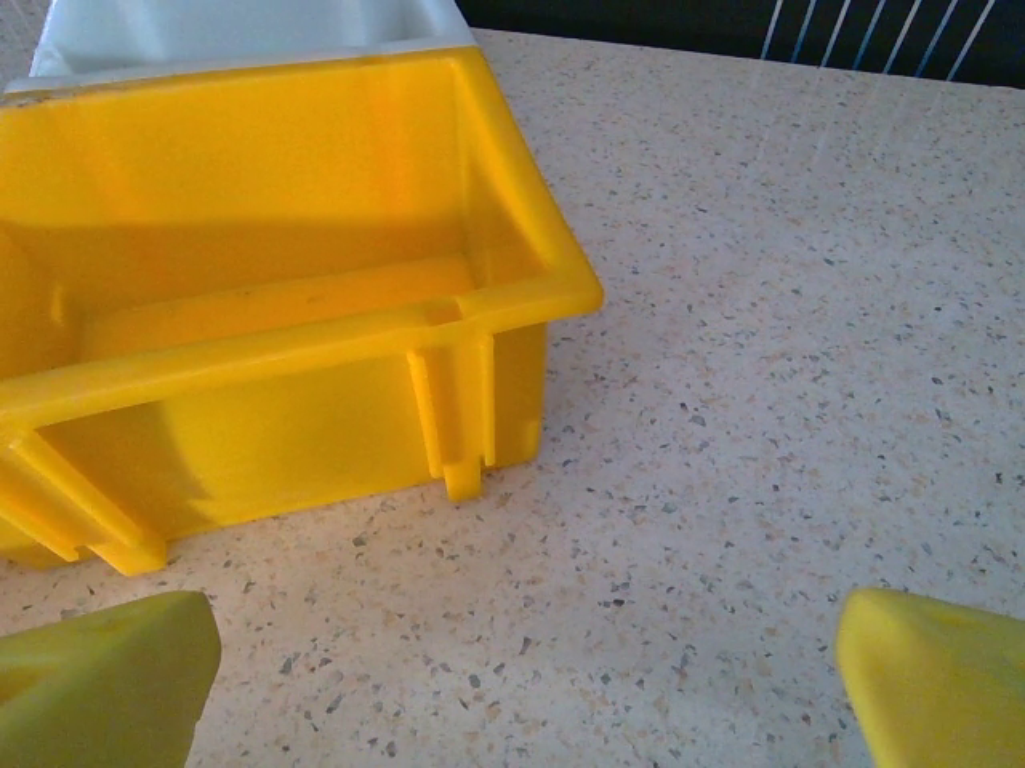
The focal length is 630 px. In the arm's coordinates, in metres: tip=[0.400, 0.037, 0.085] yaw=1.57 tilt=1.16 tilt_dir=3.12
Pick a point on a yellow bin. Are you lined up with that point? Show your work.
Yellow bin: pixel (274, 295)
Spot straight below the gripper: (512, 733)
Error right in the picture ≈ -0.089 m
Error up in the picture ≈ 0.147 m
Picture right, in the arm's axes = (cos(yaw), sin(yaw)) = (cos(1.57), sin(1.57)) = (0.001, 1.000)
Picture up, in the arm's axes = (-sin(yaw), cos(yaw)) = (-1.000, 0.001)
Move = error right × picture right + error up × picture up = -0.089 × (0.001, 1.000) + 0.147 × (-1.000, 0.001) = (-0.147, -0.089) m
Goal = tip + move = (0.400, 0.037) + (-0.147, -0.089) = (0.253, -0.052) m
Length of the move = √((-0.147)² + (-0.089)²) = 0.172 m
Lined up (within 0.02 m)? 0.172 ≥ 0.02, so no
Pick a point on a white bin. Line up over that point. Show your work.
White bin: pixel (242, 29)
Spot straight below the gripper: (512, 733)
Error right in the picture ≈ -0.121 m
Error up in the picture ≈ 0.271 m
Picture right, in the arm's axes = (cos(yaw), sin(yaw)) = (cos(1.57), sin(1.57)) = (0.001, 1.000)
Picture up, in the arm's axes = (-sin(yaw), cos(yaw)) = (-1.000, 0.001)
Move = error right × picture right + error up × picture up = -0.121 × (0.001, 1.000) + 0.271 × (-1.000, 0.001) = (-0.271, -0.121) m
Goal = tip + move = (0.400, 0.037) + (-0.271, -0.121) = (0.129, -0.084) m
Length of the move = √((-0.271)² + (-0.121)²) = 0.297 m
Already lined up (within 0.02 m)? 0.297 ≥ 0.02, so no
